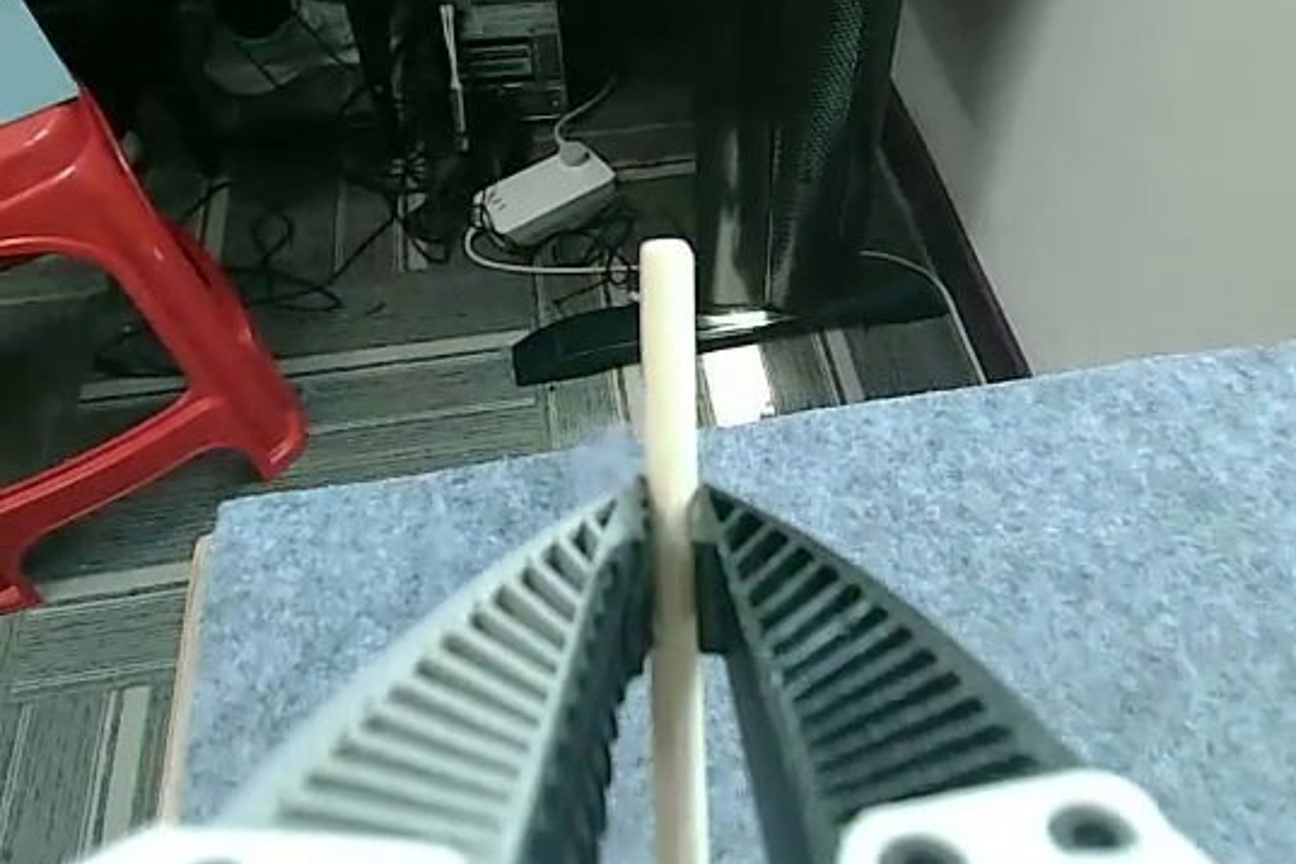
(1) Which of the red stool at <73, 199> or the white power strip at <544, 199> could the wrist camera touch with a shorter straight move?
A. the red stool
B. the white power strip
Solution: A
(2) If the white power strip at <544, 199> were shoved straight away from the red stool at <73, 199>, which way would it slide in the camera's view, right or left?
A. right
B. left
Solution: A
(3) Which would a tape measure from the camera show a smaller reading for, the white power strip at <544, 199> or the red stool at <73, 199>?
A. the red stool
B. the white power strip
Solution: A
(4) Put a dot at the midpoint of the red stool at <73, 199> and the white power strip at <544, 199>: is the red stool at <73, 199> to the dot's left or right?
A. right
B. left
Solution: B
